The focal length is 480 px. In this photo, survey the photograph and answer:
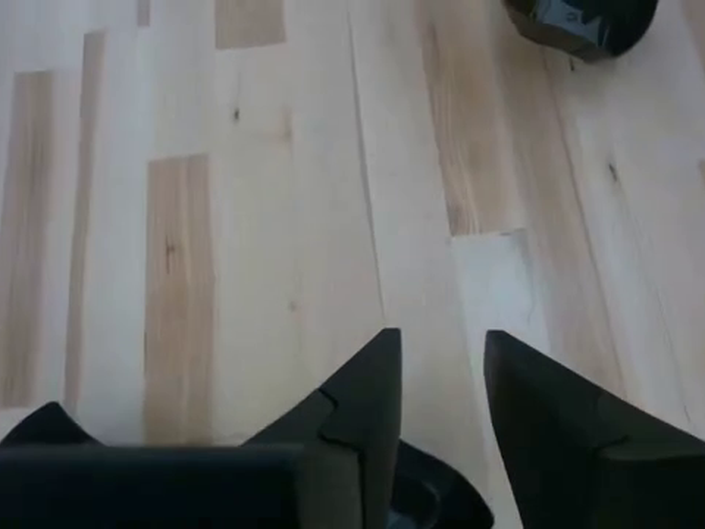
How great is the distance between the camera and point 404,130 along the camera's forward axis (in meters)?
0.292

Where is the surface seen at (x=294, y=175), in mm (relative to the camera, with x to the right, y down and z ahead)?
(-34, -53, 291)

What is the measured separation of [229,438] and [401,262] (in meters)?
0.131

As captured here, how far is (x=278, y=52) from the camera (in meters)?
0.315

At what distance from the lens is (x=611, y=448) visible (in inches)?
2.15

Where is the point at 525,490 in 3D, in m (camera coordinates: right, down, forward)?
(0.030, 0.039, 0.080)

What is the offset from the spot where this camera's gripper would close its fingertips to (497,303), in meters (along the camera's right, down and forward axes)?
(0.060, 0.003, 0.151)

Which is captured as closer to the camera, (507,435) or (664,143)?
(507,435)

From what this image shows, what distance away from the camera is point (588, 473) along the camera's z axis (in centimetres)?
5.8

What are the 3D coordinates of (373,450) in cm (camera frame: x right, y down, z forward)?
(0.3, 2.6, 6.5)

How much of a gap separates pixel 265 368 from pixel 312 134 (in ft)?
0.465

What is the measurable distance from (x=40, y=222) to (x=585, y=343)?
321 mm

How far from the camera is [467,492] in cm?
20.7

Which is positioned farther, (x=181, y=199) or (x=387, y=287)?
(x=181, y=199)

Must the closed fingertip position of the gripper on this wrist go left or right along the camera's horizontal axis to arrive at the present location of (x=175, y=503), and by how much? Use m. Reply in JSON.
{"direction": "left", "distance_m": 0.034}

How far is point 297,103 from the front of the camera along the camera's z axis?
30.4cm

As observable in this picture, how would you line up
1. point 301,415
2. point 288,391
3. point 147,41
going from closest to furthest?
point 301,415
point 288,391
point 147,41

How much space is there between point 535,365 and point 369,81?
0.852 ft

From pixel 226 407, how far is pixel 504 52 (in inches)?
10.73

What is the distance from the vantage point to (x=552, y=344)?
0.821 ft

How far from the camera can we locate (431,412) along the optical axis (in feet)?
0.812

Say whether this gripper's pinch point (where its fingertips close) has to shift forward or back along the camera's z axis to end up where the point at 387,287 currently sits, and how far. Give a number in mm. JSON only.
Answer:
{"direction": "forward", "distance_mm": 160}

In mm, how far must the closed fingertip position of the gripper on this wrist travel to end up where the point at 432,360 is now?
152

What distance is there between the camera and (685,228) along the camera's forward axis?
0.260 metres

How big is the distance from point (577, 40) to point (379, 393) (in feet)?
0.915

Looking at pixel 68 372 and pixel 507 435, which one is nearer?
pixel 507 435

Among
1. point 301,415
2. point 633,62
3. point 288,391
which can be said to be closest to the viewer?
point 301,415
